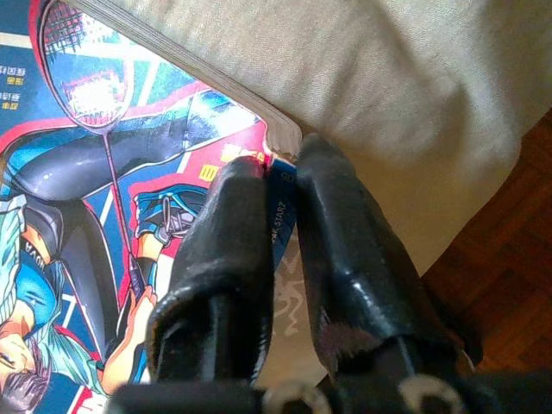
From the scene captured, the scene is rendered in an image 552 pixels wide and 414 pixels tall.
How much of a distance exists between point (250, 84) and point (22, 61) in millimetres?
96

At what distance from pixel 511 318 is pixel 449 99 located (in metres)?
1.019

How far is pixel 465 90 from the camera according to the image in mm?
129

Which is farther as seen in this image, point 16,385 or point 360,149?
point 16,385

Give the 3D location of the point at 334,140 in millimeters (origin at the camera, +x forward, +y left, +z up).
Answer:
(127, -23, 24)

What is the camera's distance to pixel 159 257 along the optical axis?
5.63 inches

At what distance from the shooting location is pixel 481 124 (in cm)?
13.5

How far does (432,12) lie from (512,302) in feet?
3.358

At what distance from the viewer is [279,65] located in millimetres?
122

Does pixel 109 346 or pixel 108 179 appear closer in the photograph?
pixel 108 179

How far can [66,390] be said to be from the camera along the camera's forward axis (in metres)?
0.177

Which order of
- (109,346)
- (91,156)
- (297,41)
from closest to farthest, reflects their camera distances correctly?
(297,41)
(91,156)
(109,346)

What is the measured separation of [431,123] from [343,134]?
0.035 meters

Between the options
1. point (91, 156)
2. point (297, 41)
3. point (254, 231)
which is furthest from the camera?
point (91, 156)

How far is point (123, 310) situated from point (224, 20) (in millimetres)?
130

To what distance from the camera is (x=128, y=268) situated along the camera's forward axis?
0.151m

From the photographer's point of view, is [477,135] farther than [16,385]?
No

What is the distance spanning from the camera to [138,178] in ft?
0.451

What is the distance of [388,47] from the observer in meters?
0.123

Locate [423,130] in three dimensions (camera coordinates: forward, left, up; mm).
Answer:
(130, -58, 28)

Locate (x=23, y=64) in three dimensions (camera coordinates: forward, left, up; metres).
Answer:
(0.140, 0.102, 0.058)

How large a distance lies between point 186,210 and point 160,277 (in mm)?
34

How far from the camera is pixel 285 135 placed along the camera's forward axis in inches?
4.82
